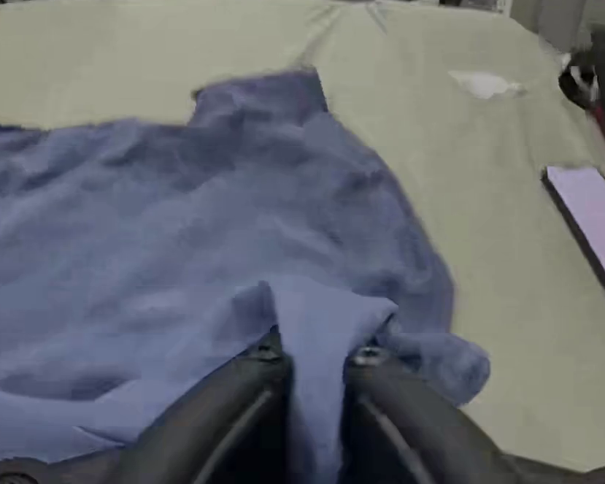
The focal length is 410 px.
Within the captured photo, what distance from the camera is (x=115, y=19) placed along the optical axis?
2.302 feet

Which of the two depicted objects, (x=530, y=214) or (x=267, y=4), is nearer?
(x=530, y=214)

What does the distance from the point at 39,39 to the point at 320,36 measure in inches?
21.10

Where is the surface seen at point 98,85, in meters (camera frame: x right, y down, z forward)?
(-0.278, -0.195, 0.486)

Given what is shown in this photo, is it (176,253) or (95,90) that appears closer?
(176,253)

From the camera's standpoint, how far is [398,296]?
0.890 feet

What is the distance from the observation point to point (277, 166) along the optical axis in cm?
35.7

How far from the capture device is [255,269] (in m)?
0.287

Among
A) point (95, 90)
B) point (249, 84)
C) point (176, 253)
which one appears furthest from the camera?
point (95, 90)

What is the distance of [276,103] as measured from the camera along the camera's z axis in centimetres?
40.9

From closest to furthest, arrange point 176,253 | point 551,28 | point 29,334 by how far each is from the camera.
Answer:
point 29,334, point 176,253, point 551,28

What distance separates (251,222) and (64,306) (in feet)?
0.495

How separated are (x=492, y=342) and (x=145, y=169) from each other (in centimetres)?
31.2

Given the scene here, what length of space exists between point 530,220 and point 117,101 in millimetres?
474

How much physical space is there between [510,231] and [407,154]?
0.133 meters

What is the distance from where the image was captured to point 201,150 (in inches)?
14.26

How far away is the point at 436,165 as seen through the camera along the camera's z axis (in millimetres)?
395

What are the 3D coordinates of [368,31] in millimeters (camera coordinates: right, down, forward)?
(119, -380, 679)

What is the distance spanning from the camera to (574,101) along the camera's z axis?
0.507 m

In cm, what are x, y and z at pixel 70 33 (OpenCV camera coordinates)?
(-45.4, -37.0, 64.4)

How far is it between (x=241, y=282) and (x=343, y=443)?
0.634ft

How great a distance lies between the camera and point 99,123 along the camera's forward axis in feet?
1.373

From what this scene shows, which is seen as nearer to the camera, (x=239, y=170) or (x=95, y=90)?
(x=239, y=170)
